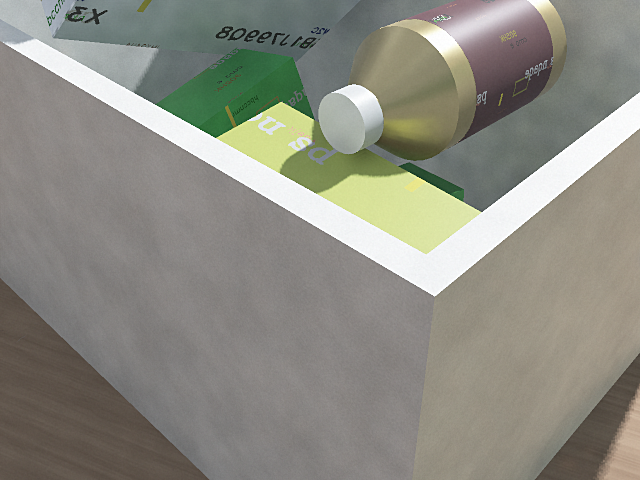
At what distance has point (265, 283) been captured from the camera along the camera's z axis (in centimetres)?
24.7

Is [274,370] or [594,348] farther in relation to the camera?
[594,348]

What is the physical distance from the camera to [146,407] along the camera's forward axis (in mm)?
415

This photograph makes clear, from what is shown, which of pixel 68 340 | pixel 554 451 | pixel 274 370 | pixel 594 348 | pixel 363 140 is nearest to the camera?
pixel 274 370

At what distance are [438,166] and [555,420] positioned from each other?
0.252 m

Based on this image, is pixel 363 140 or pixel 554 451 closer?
pixel 363 140

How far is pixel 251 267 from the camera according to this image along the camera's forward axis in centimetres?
24.9

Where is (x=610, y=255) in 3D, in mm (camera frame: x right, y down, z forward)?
(121, 6, 300)

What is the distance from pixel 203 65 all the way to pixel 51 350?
26.7 centimetres

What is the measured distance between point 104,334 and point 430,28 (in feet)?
0.791

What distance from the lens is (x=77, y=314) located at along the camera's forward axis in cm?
42.7

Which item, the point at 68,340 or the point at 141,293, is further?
the point at 68,340

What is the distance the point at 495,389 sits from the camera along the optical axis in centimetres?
26.3

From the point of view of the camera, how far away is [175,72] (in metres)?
0.586

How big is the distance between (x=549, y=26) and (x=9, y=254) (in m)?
0.361

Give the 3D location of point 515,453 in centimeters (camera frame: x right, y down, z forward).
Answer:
(9.0, 9.8, 33.1)

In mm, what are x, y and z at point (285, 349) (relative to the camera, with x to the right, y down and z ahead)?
(-12, 39, 259)

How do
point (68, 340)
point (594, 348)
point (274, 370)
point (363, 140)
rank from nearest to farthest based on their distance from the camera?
point (274, 370)
point (363, 140)
point (594, 348)
point (68, 340)

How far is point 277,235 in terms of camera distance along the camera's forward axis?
0.227 m

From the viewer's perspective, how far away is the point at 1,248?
1.583 feet

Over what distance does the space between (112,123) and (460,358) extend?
0.155 meters

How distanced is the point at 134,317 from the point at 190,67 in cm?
29.8

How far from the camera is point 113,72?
0.543 m
